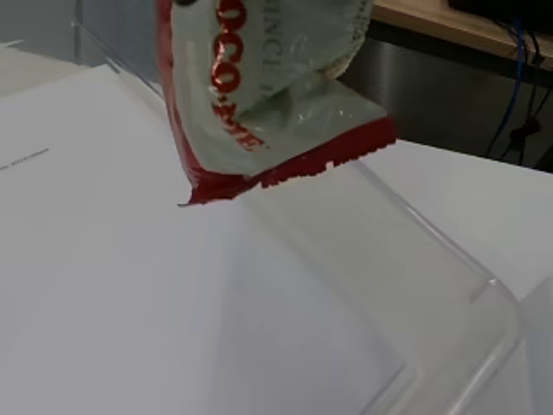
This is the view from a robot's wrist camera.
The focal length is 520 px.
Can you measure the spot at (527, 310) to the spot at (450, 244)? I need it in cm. The distance is about 9.3cm.
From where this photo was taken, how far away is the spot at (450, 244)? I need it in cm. It's roughly 54.0cm from the lens.
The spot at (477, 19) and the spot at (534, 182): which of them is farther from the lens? I'd go with the spot at (477, 19).
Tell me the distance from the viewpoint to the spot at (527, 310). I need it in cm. The spot at (527, 310) sits about 50.5cm away.
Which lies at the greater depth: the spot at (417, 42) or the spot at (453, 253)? The more distant is the spot at (417, 42).
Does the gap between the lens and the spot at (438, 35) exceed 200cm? No.
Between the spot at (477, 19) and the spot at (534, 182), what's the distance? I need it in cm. 55.4cm or so.
